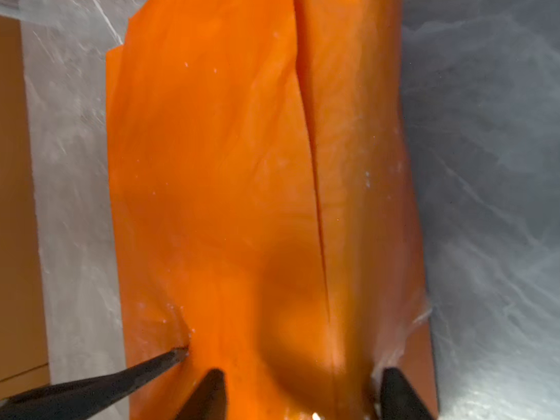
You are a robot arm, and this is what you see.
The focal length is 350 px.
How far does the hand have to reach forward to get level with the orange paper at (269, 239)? The orange paper at (269, 239) is 0.026 metres ahead.
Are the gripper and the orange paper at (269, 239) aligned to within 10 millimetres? No
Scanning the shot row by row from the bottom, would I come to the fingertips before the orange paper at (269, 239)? Yes.
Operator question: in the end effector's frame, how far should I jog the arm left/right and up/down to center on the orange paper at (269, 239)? It's 0.011 metres left and 0.028 metres up.
